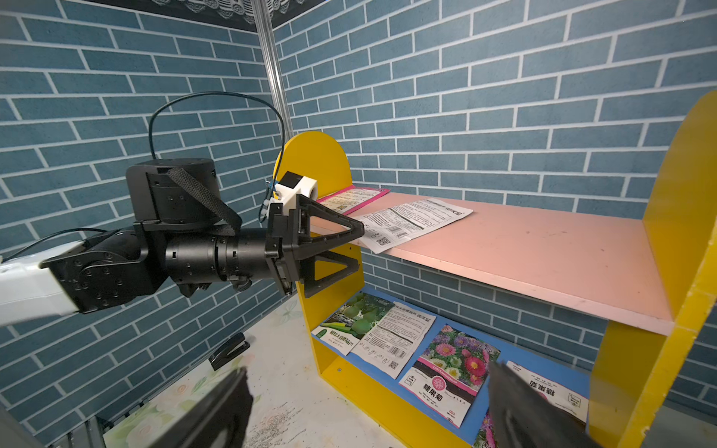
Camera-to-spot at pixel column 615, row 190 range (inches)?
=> 17.9
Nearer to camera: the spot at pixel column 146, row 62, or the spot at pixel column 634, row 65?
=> spot at pixel column 634, row 65
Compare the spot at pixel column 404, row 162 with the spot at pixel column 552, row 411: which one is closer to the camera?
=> spot at pixel column 552, row 411
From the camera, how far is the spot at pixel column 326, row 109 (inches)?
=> 30.6
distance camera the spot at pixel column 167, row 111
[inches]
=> 25.1
